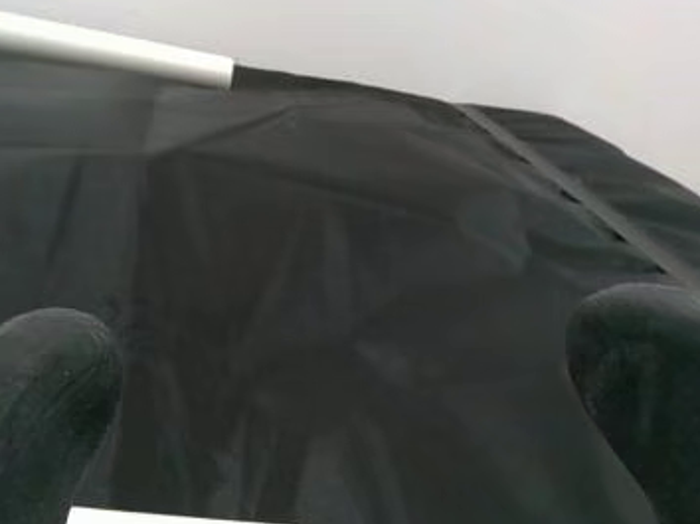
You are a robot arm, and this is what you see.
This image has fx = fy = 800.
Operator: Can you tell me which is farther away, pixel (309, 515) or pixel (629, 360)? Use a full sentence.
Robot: Seen from the camera, of pixel (309, 515) and pixel (629, 360) the further one is pixel (309, 515).
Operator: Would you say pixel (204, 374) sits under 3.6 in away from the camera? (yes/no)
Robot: no
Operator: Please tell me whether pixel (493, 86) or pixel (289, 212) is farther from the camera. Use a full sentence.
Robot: Comparing pixel (493, 86) with pixel (289, 212), the object at greater depth is pixel (493, 86).
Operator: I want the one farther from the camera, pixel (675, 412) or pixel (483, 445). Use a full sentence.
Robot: When pixel (675, 412) and pixel (483, 445) are compared by camera distance, the farther is pixel (483, 445).
